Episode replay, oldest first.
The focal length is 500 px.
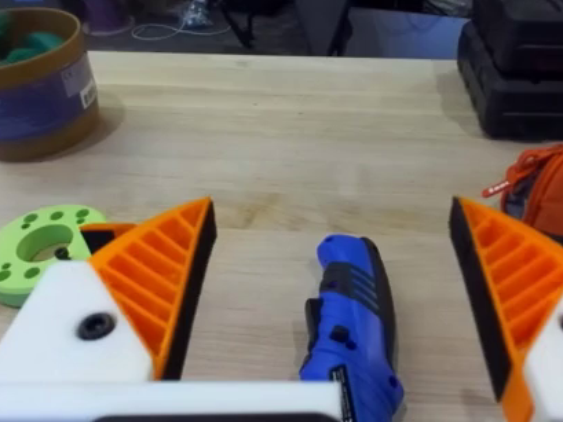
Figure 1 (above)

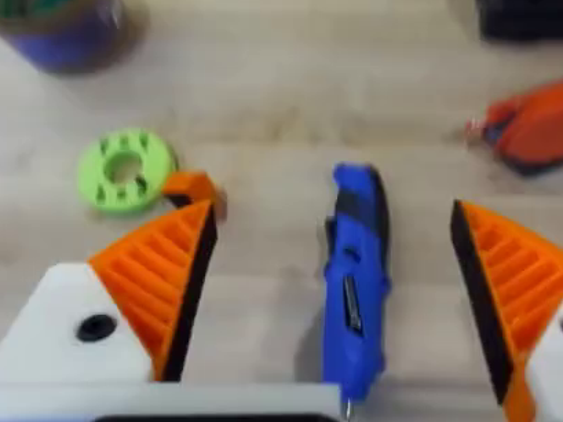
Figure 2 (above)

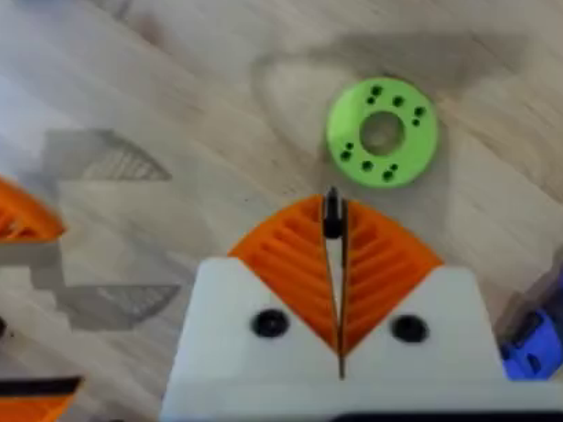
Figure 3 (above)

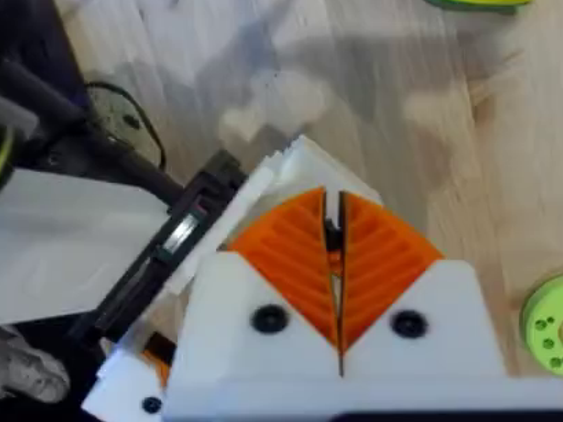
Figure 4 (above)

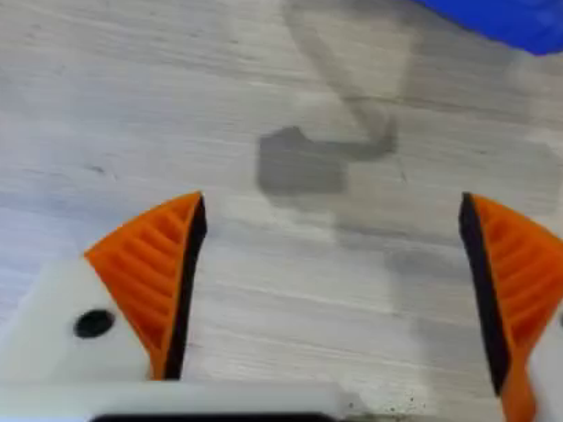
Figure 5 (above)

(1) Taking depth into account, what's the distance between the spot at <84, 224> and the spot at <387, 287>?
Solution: 21.5 centimeters
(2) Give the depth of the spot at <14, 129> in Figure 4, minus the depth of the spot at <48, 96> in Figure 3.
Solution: -30.5 centimeters
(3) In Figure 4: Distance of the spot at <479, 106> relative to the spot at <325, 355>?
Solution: 31.2 centimeters
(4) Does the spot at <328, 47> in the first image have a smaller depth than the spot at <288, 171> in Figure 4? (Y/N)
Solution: N
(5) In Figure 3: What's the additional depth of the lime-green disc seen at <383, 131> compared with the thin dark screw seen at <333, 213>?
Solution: 22.9 centimeters
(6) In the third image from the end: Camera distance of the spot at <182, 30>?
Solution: 40.5 centimeters
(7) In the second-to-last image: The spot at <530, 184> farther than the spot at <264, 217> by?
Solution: 20.8 centimeters
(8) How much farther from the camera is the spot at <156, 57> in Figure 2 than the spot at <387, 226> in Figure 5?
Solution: 22.8 centimeters
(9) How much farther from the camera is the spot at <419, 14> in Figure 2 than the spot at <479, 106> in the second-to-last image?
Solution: 17.0 centimeters
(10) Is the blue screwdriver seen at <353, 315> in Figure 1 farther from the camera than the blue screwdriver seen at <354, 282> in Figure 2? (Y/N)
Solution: N
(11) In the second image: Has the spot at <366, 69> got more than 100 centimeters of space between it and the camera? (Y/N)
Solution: N
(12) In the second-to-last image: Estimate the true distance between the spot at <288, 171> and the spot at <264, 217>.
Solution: 4.8 centimeters
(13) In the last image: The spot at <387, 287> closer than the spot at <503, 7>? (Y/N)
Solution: N
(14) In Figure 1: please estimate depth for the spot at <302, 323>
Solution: 33.8 centimeters
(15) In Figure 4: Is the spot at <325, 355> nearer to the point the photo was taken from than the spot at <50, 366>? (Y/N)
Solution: Y
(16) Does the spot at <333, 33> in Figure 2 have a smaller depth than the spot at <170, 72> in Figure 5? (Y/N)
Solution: N
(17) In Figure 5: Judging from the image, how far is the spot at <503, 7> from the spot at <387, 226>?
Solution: 15.1 centimeters
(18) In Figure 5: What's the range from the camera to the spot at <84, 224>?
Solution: 36.7 centimeters
